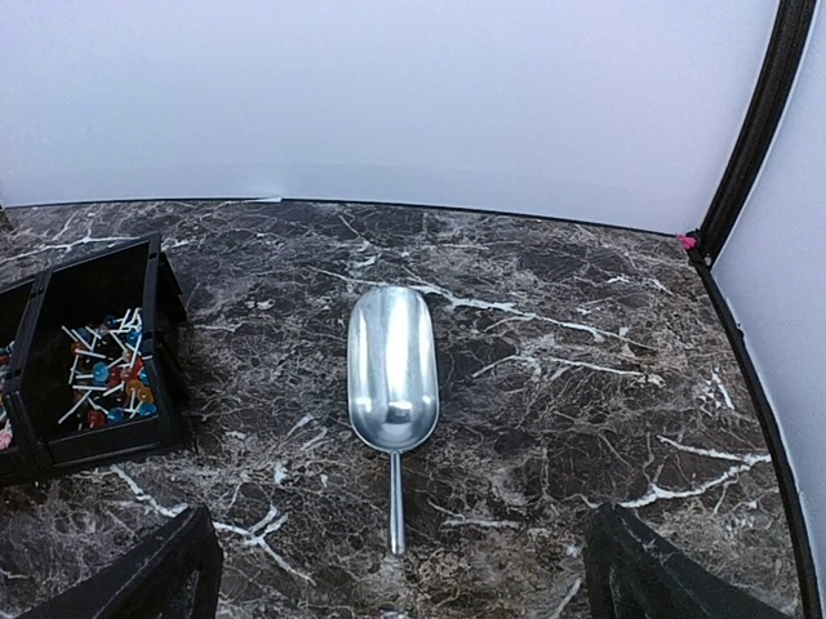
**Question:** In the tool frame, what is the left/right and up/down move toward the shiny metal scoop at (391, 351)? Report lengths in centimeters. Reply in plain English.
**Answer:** To line the gripper up with the shiny metal scoop at (391, 351) in its own frame, it should move 0.7 cm to the left and 5.8 cm down.

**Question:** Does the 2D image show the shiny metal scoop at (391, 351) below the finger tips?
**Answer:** No.

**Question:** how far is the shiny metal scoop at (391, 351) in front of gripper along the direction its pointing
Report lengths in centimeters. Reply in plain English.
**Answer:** To be level with the shiny metal scoop at (391, 351), the gripper must still advance 18.1 cm.

